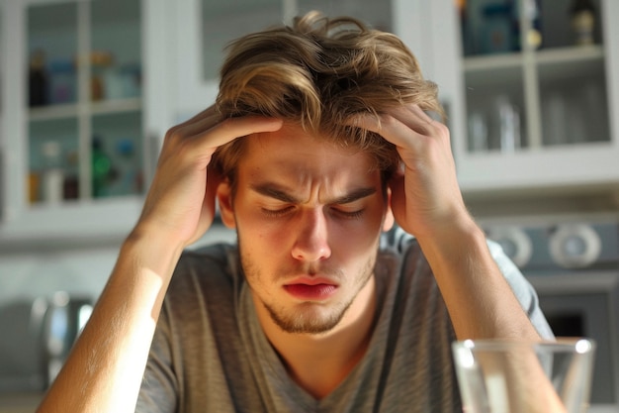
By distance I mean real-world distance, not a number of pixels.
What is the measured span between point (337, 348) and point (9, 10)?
1.97m

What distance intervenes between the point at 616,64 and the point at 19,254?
220cm

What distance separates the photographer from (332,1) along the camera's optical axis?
229 centimetres

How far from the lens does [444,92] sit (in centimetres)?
216

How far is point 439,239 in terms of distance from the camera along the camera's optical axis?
40.5 inches

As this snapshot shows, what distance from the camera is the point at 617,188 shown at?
220 centimetres

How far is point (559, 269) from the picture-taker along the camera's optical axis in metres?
2.04

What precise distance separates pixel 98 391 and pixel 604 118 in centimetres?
171

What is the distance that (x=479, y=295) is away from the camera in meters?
0.95

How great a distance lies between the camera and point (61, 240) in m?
2.56

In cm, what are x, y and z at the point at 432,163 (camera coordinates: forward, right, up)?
(103, 17, 6)

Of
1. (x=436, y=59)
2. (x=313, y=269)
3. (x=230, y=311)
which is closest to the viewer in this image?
(x=313, y=269)

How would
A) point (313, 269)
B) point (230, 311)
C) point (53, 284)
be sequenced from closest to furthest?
point (313, 269) → point (230, 311) → point (53, 284)

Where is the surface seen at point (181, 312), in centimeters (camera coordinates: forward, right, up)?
(120, -21, -17)

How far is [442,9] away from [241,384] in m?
1.45

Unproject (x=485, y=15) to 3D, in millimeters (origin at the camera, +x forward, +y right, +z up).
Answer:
(2270, 549, 596)

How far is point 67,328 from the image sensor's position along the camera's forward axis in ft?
7.75

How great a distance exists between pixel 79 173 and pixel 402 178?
5.37ft

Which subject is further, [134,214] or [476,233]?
[134,214]

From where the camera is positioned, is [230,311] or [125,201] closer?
[230,311]

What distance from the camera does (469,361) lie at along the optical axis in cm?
43

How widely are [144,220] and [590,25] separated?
1639 mm
